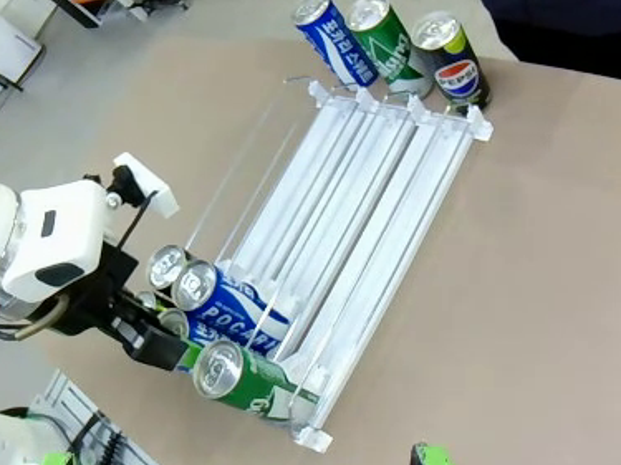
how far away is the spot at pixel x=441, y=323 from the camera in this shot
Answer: 0.559 metres
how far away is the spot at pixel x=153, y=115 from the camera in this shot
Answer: 0.980 metres
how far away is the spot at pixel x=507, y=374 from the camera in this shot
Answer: 0.505 metres
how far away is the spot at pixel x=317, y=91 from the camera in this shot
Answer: 0.750 metres
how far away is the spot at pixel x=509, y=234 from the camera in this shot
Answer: 0.563 metres
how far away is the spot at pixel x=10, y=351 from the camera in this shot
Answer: 2.484 metres
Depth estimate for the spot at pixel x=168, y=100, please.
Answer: 0.975 metres
